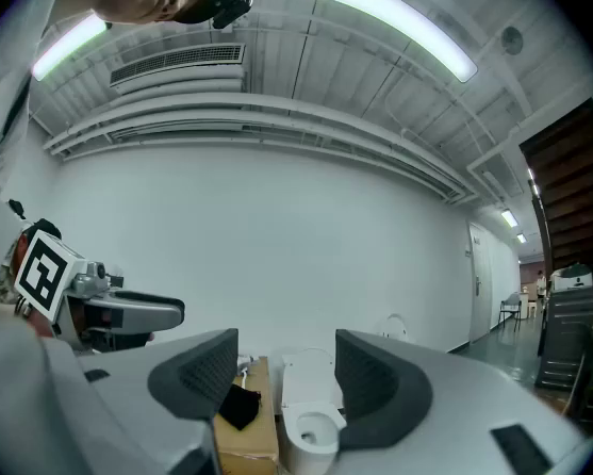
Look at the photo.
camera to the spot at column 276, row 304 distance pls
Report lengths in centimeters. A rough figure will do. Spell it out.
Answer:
One hundred sixteen centimetres
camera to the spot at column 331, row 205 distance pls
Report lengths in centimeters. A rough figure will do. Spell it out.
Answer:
One hundred fifty-one centimetres
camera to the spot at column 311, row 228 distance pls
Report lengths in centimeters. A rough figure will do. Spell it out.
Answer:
One hundred thirty-nine centimetres
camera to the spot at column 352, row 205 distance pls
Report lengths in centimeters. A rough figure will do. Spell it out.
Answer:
One hundred fifty-six centimetres
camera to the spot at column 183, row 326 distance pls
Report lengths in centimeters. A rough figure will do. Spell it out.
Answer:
Ninety-five centimetres
